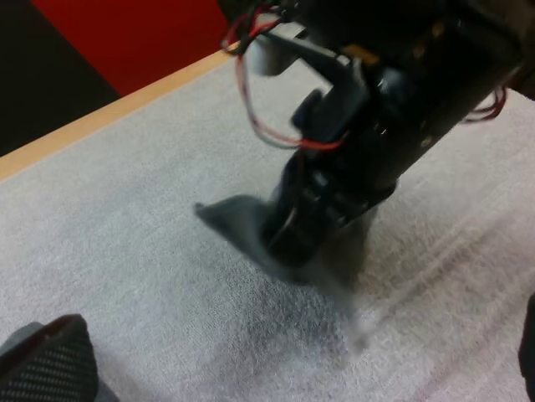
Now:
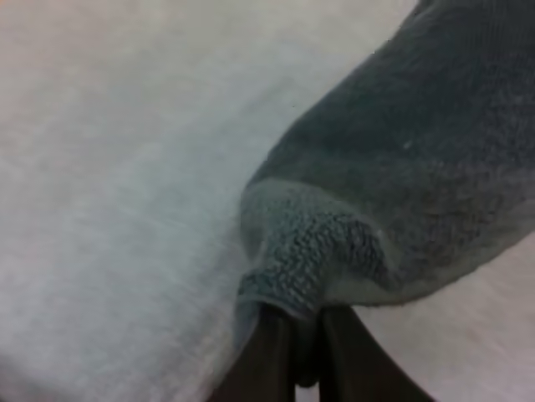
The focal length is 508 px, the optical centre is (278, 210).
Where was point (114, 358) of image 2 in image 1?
[199, 355]
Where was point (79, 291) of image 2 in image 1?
[180, 298]
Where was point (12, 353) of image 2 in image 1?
[116, 339]
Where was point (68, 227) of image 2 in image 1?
[180, 250]
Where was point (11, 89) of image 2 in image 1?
[156, 152]
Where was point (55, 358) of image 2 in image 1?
[150, 348]
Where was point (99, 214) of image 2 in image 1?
[206, 244]
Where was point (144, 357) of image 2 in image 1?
[224, 358]
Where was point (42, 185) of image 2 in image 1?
[166, 218]
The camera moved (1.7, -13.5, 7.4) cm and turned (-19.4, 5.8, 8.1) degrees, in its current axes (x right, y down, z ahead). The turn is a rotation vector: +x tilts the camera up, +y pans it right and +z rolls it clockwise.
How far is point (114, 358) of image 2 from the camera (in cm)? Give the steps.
Match in image 1: (199, 355)
Lens distortion: small
Without the rotation = (199, 355) rotated by (19.4, -5.8, -8.1) degrees = (158, 194)
Disparity in y = 194 - 358 = -164 px
Pixels from centre = 194 - 210 = -16 px
Depth = (focal length · move down - pixels from centre · move ahead) / disparity = (508 · (-13.5) - (-16) · 7.4) / (-164) = (-6858 - (-118.4)) / (-164) = -6739.6 / (-164) = 41.1 cm
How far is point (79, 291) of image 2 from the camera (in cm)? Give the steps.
Match in image 1: (180, 298)
Lens distortion: small
Without the rotation = (180, 298) rotated by (19.4, -5.8, -8.1) degrees = (127, 142)
Disparity in y = 142 - 291 = -149 px
Pixels from centre = 142 - 210 = -68 px
Depth = (focal length · move down - pixels from centre · move ahead) / disparity = (508 · (-13.5) - (-68) · 7.4) / (-149) = (-6858 - (-503.2)) / (-149) = -6354.8 / (-149) = 42.6 cm
